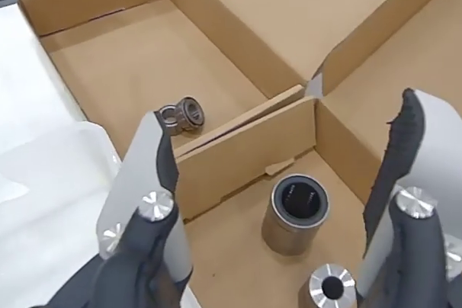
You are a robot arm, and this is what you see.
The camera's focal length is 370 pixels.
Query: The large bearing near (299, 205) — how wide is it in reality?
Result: 4.6 centimetres
